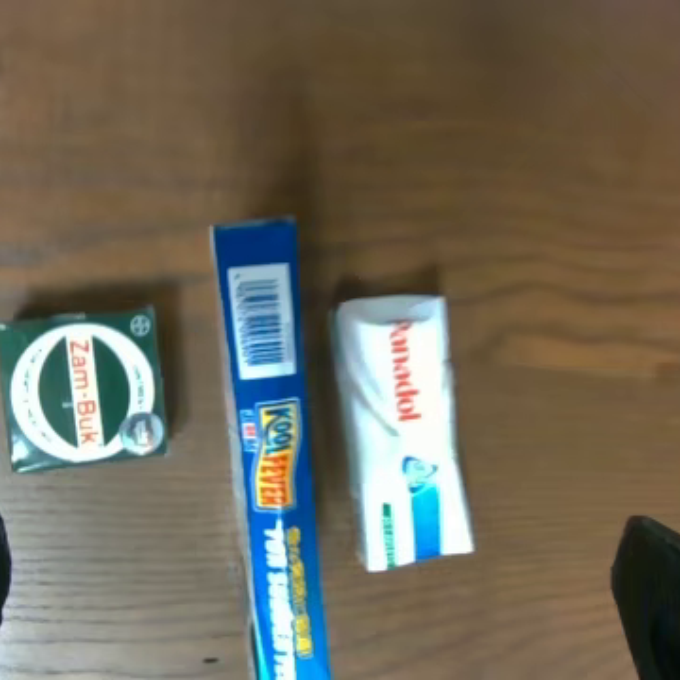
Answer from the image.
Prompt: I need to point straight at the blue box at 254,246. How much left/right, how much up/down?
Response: Left: 1.8 centimetres / up: 1.8 centimetres.

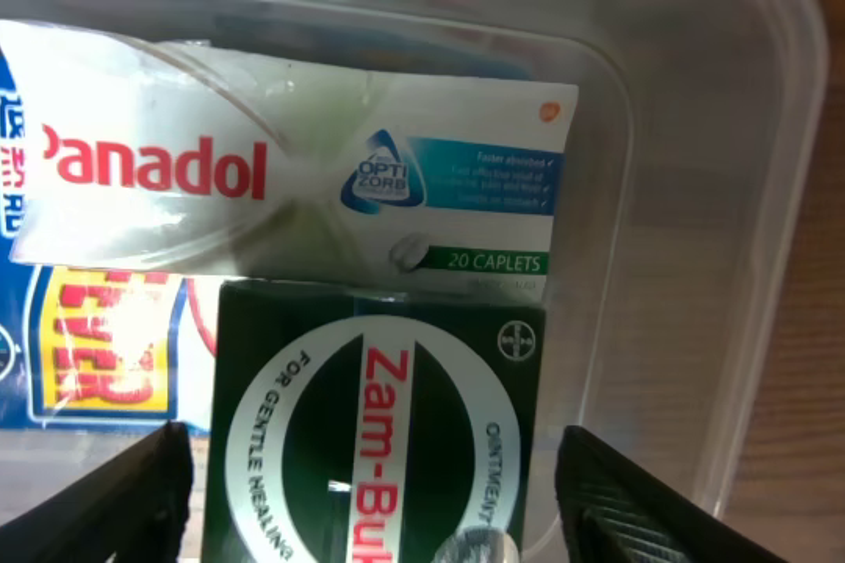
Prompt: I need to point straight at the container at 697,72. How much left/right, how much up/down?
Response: Right: 10.8 centimetres / up: 6.4 centimetres.

